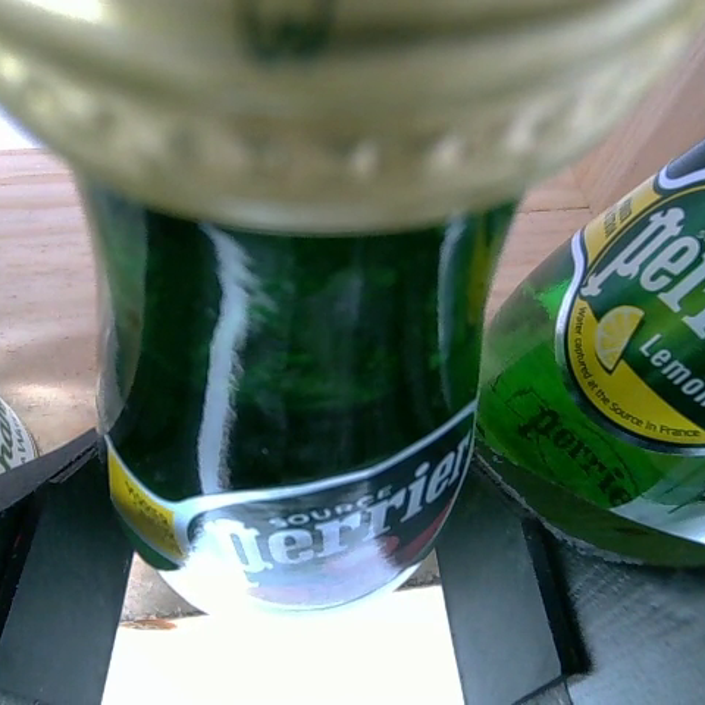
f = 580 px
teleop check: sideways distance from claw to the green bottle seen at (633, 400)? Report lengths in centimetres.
5.9 cm to the right
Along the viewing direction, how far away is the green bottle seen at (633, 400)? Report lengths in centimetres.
9.4 cm
